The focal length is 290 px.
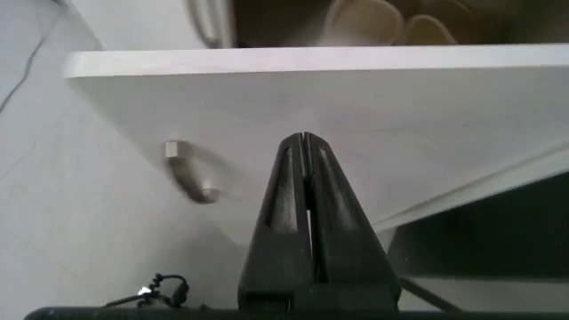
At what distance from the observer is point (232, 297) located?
87.6 centimetres

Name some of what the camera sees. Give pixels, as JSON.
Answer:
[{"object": "handle", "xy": [191, 173]}]
